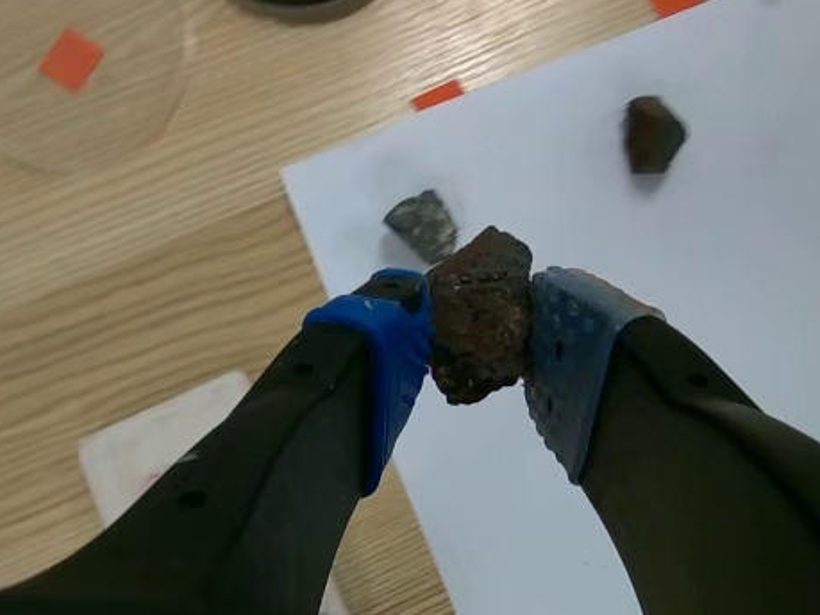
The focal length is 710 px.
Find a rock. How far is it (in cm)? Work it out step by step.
Location: (483, 304)
Edge pixels: (435, 315), (529, 315)
Span in pixels = 529 − 435 = 94 px
Actual span ≈ 1.9 cm
Depth = focal length × actual span / span in pixels = 710 × 1.9 / 94 = 14.4 cm
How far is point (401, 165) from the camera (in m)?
0.26
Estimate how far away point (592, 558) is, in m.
0.24
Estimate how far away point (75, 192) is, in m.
0.26
